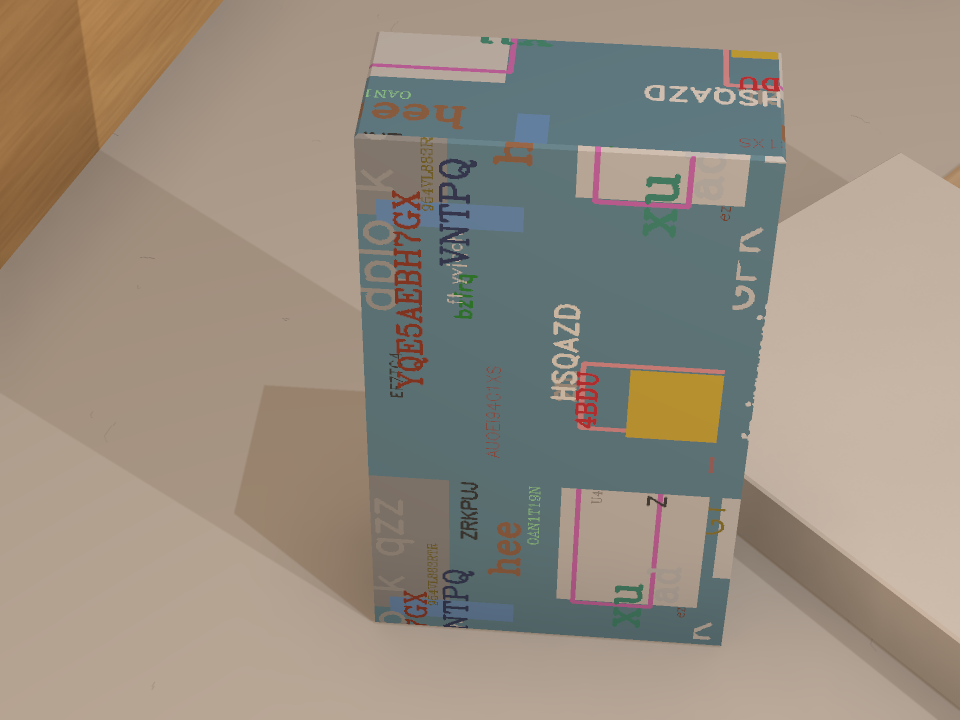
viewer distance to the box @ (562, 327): 0.471 m
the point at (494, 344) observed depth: 0.476 m
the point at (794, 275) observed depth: 0.620 m
